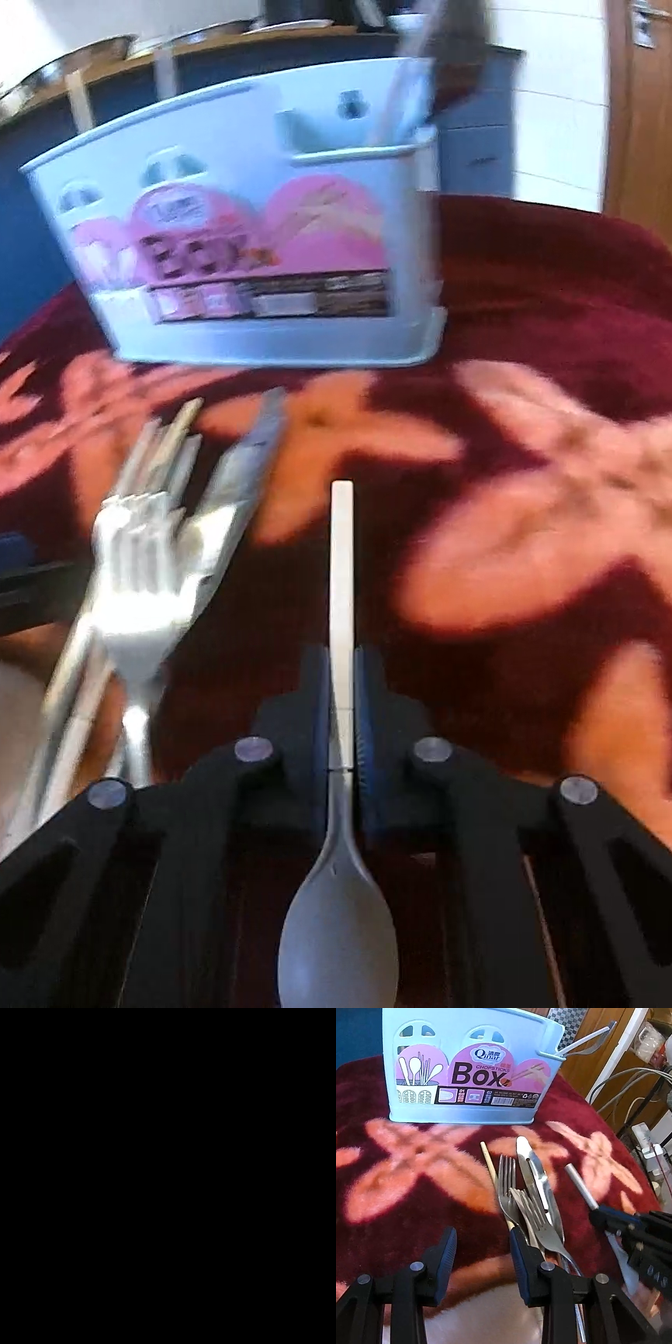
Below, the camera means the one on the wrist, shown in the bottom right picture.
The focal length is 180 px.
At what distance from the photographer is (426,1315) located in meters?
0.085

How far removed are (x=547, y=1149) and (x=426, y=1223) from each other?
5.97 inches

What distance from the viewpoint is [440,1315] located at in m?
0.088

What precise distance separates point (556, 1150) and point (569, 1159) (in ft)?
0.065

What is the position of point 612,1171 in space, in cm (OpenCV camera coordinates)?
(15.7, -0.8, 23.1)

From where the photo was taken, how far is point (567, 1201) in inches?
6.83

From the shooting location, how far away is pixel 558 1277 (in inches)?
2.68

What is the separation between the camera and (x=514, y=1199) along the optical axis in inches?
5.91

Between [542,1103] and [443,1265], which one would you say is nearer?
[443,1265]

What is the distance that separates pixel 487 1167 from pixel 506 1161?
0.064 ft

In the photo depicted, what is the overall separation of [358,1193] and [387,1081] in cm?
11.4

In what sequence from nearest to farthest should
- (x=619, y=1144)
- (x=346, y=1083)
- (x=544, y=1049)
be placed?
1. (x=544, y=1049)
2. (x=346, y=1083)
3. (x=619, y=1144)

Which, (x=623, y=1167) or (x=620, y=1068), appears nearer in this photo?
(x=623, y=1167)

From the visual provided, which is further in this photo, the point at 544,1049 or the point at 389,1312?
the point at 544,1049

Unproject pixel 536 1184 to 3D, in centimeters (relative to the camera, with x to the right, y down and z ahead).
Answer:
(3.0, 0.7, 16.6)

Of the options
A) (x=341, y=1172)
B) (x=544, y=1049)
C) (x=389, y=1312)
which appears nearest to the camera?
(x=389, y=1312)

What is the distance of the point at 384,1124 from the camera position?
168mm

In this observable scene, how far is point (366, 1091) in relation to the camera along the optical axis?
7.76 inches

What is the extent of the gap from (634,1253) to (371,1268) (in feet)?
0.612

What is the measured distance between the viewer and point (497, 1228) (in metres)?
0.137

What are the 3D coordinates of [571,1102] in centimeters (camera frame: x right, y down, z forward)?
(14.1, -15.3, 34.1)

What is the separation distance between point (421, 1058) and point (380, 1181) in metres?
0.114

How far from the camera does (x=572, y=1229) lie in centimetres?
15.7
